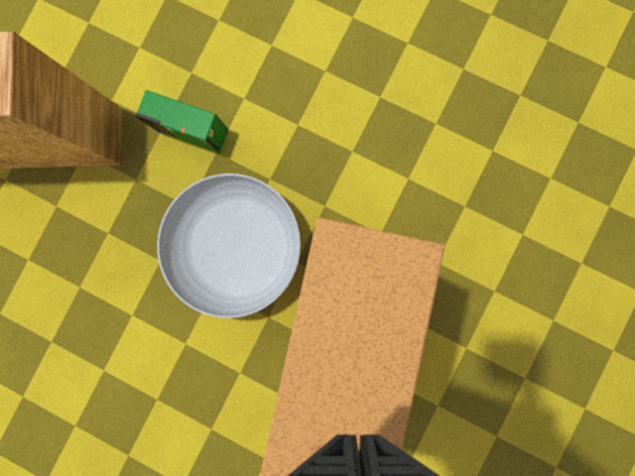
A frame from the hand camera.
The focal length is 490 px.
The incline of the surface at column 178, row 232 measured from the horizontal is 56°.
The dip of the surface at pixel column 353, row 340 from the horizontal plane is 0°.
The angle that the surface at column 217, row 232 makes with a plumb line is 90°.
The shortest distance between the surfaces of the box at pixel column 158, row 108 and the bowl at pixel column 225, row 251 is 2.6 centimeters.
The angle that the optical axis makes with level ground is 86°.
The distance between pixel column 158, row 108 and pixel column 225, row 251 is 12.4 centimeters.
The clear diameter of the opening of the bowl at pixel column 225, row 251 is 10.8 centimeters.
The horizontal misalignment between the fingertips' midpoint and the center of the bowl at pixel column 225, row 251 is 11.1 centimeters.
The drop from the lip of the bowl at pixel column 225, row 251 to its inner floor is 3.1 centimeters.
